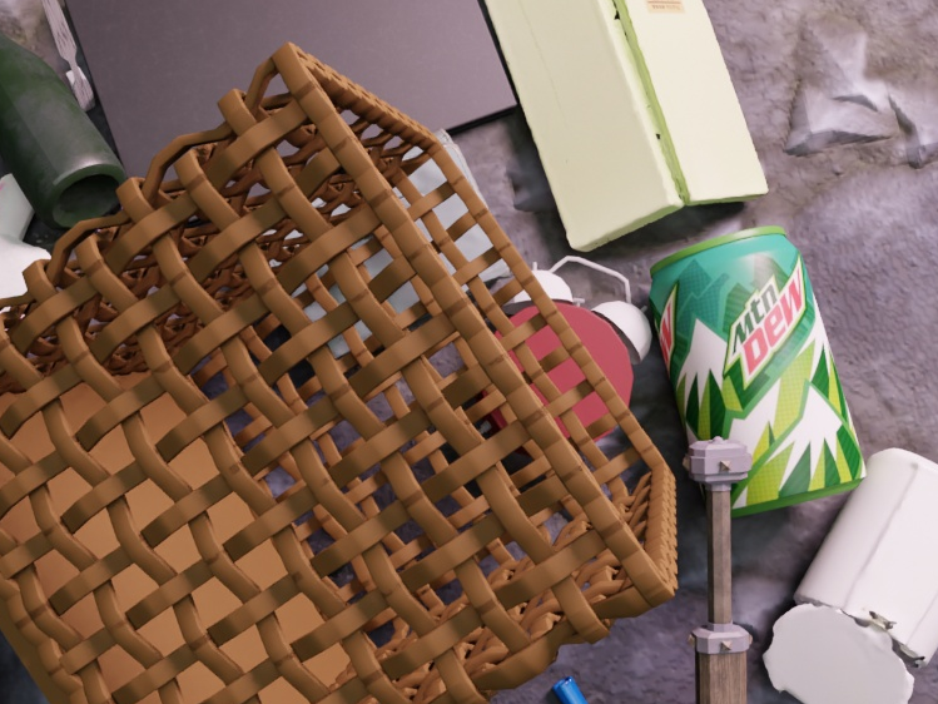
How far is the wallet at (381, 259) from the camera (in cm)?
65.8
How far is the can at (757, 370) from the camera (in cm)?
62.5
